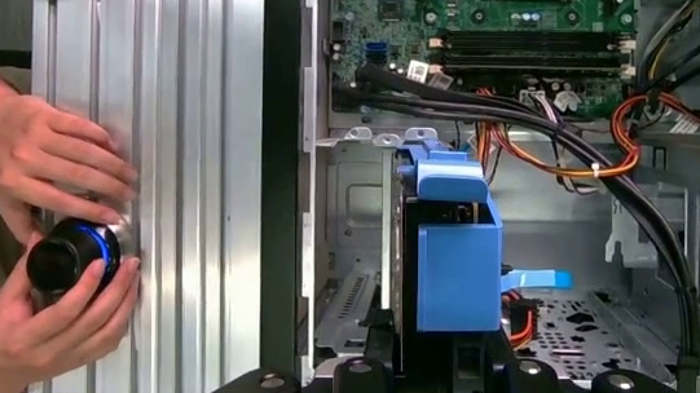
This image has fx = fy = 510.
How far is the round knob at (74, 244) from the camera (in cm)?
41.7
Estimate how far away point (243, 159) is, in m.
0.440
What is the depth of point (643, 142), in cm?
37.9
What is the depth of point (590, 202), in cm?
42.4
